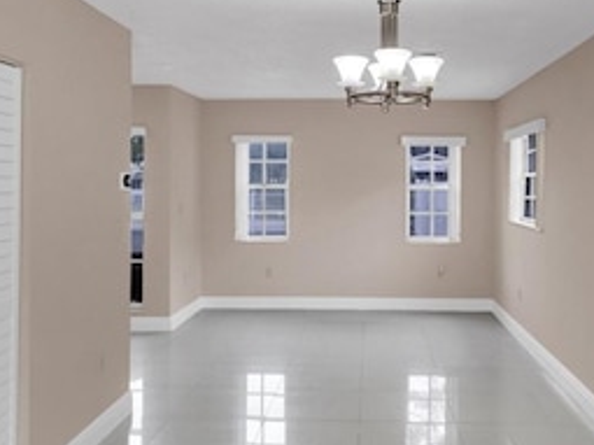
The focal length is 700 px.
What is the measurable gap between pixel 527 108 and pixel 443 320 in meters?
2.55

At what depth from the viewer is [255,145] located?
8367 millimetres

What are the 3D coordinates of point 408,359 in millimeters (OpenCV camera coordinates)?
(964, 1155, 5898)

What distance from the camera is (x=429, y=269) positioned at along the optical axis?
8.08 m

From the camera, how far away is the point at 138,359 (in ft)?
20.0

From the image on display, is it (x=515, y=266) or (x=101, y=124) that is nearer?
(x=101, y=124)

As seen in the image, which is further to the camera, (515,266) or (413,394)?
(515,266)

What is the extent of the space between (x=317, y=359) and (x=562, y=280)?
2103 mm

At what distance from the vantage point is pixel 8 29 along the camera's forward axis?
3055 mm

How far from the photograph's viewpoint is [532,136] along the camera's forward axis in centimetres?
632

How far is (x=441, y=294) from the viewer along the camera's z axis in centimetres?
808

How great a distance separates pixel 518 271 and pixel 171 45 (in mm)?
3900

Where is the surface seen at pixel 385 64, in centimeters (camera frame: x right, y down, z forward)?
(39, -69, 300)

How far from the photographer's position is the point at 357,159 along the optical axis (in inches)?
318

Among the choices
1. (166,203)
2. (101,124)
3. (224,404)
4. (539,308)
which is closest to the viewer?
(101,124)

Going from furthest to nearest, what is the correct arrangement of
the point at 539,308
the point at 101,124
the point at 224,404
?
the point at 539,308 > the point at 224,404 > the point at 101,124

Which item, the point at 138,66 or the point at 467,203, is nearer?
the point at 138,66

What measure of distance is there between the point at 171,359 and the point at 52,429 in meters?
2.50

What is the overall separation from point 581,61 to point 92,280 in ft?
11.3

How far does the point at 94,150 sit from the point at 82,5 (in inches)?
29.9

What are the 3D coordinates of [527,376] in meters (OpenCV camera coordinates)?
(1.82, 1.20, 5.38)

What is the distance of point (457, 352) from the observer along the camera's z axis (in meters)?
6.14

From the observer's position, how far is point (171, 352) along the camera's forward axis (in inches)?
248
